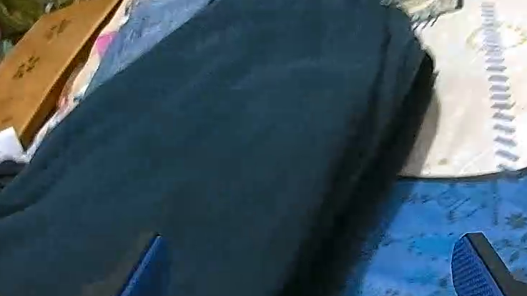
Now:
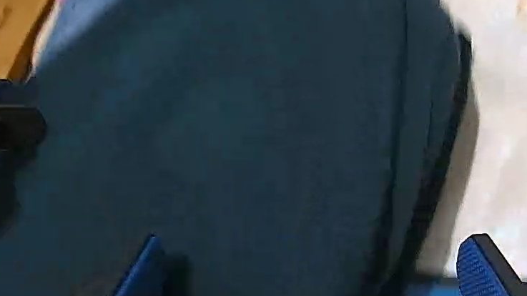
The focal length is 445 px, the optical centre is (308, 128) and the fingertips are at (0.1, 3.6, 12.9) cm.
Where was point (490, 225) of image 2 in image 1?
[451, 150]
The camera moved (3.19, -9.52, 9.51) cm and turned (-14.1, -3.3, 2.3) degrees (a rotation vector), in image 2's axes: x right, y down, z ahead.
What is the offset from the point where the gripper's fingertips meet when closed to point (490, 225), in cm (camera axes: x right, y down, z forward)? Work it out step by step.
Same point in image 1: (451, 150)
Lens distortion: significant, but it mostly cancels in the depth
Without the rotation = (451, 150) rotated by (14.1, 3.3, -2.3) degrees = (482, 32)
Disparity in y = 32 − 225 = -193 px
Pixels from centre = 32 − 128 = -96 px
Depth = (focal length × move down − pixels from centre × move ahead) ÷ disparity = (445 × (-9.52) − (-96) × 9.51) ÷ (-193) = (-4236.4 − (-912.96)) ÷ (-193) = -3323.44 ÷ (-193) = 17.2 cm
Right of the camera ≈ 7.6 cm
Down from the camera ≈ 4.1 cm
Offset = (right, down, depth) − fingertips = (7.6, 4.1, 17.2) − (0.1, 3.6, 12.9) = (7.5, 0.5, 4.3) cm
Would the fingertips close on that exact spot? no
